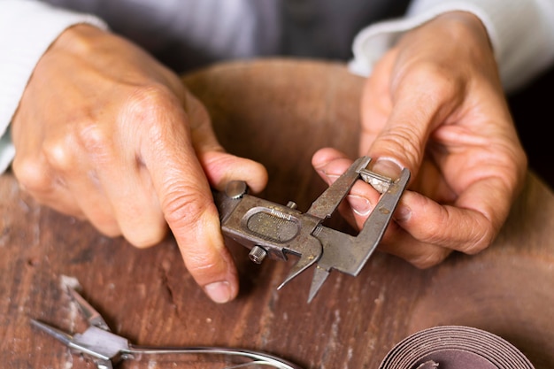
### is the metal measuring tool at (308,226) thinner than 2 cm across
no

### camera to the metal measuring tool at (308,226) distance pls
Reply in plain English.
Depth: 35.7 cm.

